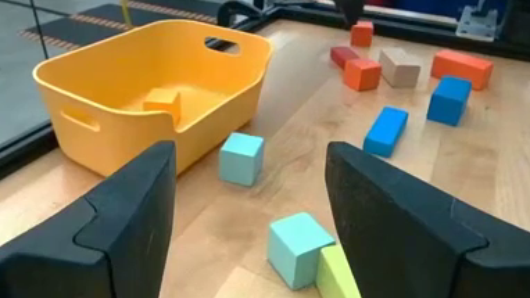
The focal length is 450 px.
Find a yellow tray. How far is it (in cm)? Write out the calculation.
Position in the image: (99, 79)
Edges: (57, 136), (268, 60)
Size in the image = sqrt((268 - 57)**2 + (136 - 60)**2) = 224 px
Actual size ~ 21.0 cm
Distance from the camera = focal length * actual size / size in the image = 450 * 21.0 / 224 = 42.2 cm
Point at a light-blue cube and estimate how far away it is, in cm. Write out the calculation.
Position in the image: (298, 237)
Edges: (272, 223), (316, 267)
Size in the image = sqrt((316 - 272)**2 + (267 - 223)**2) = 62 px
Actual size ~ 3.6 cm
Distance from the camera = focal length * actual size / size in the image = 450 * 3.6 / 62 = 26.1 cm
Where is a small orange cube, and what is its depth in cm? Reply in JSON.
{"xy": [364, 35], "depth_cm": 66.1}
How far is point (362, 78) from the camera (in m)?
0.526
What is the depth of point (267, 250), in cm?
30.6
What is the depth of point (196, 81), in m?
0.516
